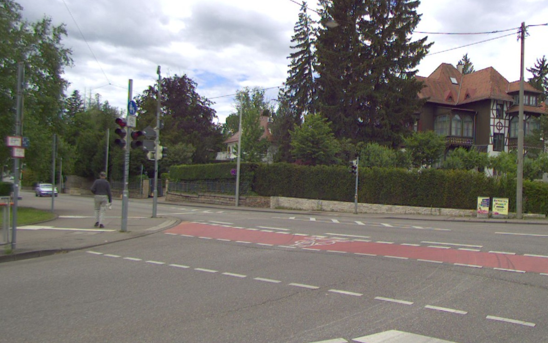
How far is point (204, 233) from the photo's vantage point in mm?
12549

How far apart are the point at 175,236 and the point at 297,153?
78.1ft

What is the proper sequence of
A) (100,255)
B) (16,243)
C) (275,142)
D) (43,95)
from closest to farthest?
(100,255), (16,243), (43,95), (275,142)

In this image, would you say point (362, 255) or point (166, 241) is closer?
point (362, 255)

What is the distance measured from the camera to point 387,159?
34.5 m

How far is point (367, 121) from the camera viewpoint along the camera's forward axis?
4143cm

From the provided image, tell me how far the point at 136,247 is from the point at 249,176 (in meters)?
24.7

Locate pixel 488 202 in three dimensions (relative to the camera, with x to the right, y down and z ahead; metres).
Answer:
(12.37, 1.68, 25.11)

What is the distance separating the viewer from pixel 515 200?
23156 millimetres

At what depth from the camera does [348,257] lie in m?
8.49

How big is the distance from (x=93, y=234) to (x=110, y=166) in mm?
51224

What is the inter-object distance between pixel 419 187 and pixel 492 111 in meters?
27.9

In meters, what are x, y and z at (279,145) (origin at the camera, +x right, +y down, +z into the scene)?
(0.83, -3.53, 64.35)

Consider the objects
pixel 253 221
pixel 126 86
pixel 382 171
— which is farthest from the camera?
pixel 382 171

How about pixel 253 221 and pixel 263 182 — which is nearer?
pixel 253 221

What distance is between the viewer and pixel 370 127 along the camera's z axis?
41589 mm

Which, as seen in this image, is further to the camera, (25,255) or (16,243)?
(16,243)

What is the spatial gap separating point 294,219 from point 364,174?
12.8m

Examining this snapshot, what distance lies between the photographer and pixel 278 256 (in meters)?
8.79

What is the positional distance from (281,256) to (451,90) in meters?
52.9

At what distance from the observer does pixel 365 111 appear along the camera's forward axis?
1619 inches

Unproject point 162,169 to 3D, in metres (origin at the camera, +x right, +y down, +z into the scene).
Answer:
(-12.37, -0.17, 52.00)

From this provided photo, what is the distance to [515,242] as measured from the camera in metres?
10.6
